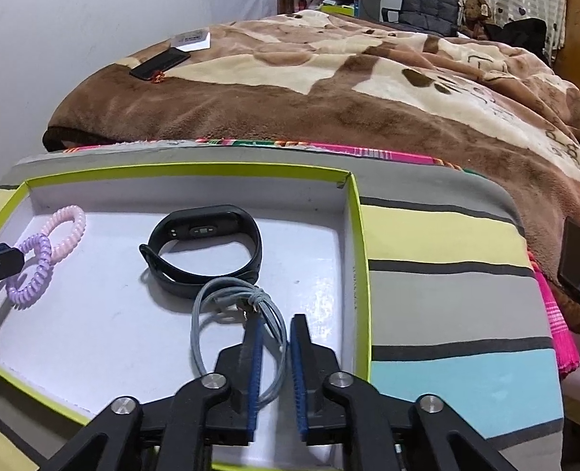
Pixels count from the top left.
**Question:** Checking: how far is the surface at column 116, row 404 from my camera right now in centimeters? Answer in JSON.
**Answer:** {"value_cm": 6}

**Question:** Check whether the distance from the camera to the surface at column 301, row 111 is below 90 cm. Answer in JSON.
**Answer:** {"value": true}

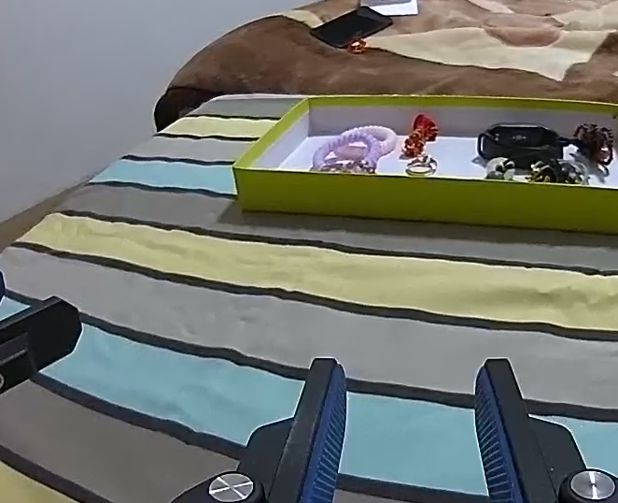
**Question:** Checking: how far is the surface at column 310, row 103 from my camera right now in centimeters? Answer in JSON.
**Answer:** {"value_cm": 51}

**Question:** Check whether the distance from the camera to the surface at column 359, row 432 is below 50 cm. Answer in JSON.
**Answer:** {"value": true}

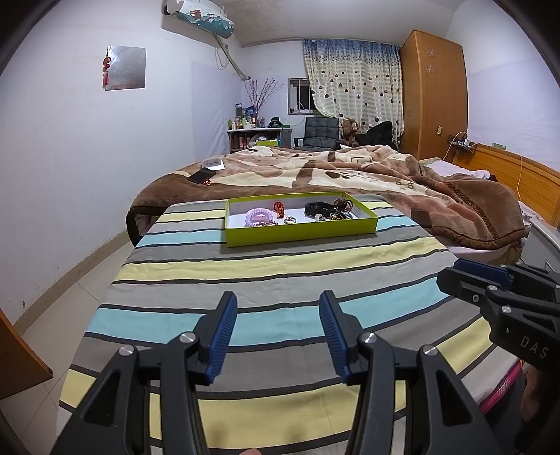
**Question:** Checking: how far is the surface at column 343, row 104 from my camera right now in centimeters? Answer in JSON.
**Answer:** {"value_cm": 224}

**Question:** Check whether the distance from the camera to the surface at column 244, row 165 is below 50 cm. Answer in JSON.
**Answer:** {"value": false}

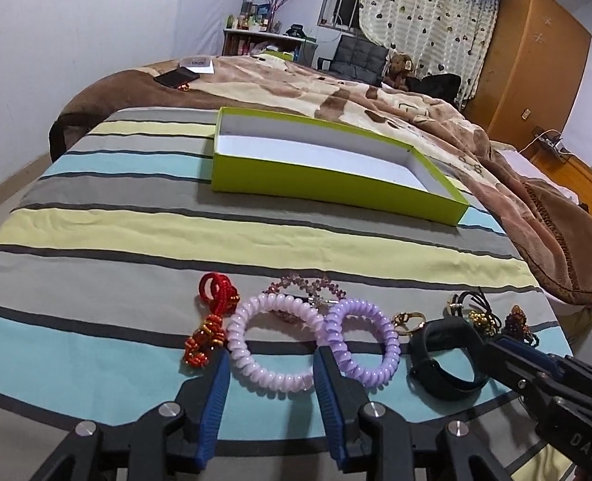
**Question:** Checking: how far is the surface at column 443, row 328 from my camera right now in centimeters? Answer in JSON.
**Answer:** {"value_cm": 16}

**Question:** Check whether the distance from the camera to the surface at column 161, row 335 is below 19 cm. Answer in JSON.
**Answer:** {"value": true}

